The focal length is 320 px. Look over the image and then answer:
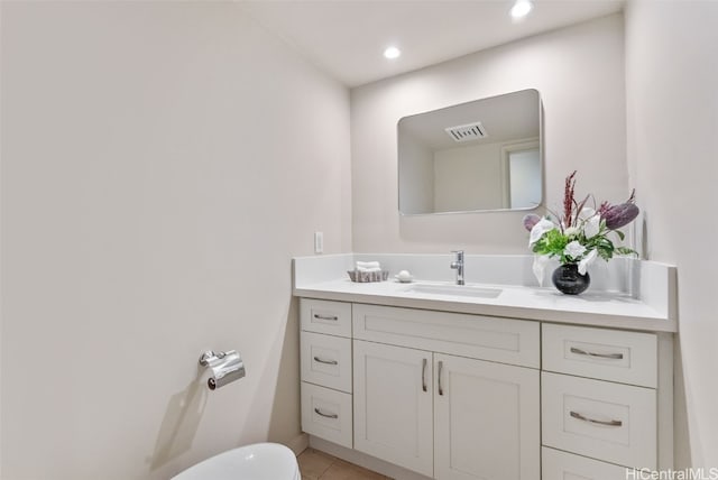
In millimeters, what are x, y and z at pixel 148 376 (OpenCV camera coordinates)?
(-718, 465, 1101)

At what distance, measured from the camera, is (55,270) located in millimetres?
890

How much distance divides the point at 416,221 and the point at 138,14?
1589 millimetres

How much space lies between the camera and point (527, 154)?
67.7 inches

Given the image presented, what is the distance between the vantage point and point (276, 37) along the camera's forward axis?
165cm

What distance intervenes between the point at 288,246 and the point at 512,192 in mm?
1235

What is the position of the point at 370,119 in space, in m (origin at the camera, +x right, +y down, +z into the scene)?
(0.08, -0.81, 2.16)

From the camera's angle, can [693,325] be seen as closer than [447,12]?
Yes

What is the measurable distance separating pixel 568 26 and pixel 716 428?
175 centimetres

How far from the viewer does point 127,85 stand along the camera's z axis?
105cm

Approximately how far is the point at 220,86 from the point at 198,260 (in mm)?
735

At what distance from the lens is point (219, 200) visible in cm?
134

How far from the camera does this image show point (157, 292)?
44.5 inches

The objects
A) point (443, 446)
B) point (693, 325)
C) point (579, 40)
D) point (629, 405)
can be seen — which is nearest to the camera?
point (693, 325)

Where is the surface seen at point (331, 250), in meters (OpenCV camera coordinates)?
(-0.17, 0.07, 2.02)

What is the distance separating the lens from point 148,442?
1.10 meters

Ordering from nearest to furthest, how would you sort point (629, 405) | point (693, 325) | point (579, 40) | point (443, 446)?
point (693, 325)
point (629, 405)
point (443, 446)
point (579, 40)

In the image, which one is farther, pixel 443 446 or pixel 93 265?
pixel 443 446

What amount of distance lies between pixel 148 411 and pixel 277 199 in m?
1.00

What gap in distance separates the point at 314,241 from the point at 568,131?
1451 millimetres

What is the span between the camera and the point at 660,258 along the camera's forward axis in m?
1.11

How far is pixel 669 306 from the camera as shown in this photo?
0.98 m

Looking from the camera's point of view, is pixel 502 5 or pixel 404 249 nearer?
pixel 502 5
